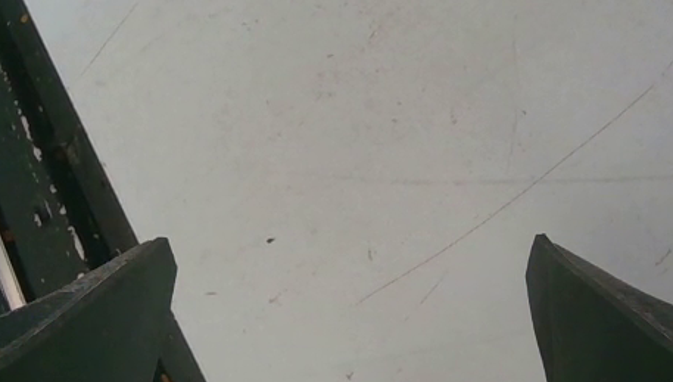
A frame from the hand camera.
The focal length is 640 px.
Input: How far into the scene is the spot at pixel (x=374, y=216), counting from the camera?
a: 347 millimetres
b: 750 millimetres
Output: a
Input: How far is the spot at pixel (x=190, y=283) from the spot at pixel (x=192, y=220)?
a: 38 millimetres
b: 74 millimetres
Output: a
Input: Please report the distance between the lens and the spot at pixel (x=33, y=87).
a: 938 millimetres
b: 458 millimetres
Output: b
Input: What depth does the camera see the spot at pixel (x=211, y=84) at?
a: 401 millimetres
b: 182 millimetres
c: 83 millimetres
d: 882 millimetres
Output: a
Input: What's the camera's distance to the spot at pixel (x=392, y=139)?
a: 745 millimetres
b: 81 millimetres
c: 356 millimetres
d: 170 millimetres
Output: c
